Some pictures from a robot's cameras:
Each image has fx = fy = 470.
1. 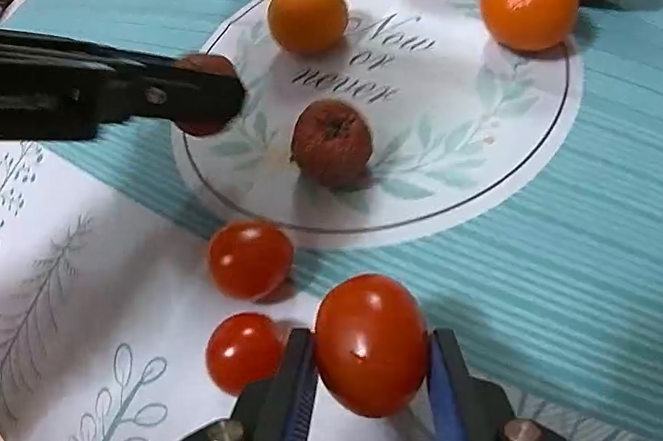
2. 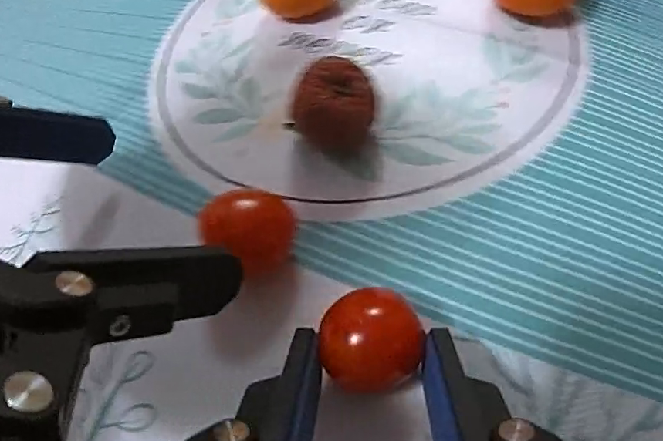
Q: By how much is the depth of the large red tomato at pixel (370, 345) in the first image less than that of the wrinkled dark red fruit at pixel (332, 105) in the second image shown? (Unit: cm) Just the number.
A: 3.6
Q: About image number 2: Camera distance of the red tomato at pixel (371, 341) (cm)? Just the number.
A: 10.8
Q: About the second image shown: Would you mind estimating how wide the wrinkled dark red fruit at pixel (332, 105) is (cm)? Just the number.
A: 2.8
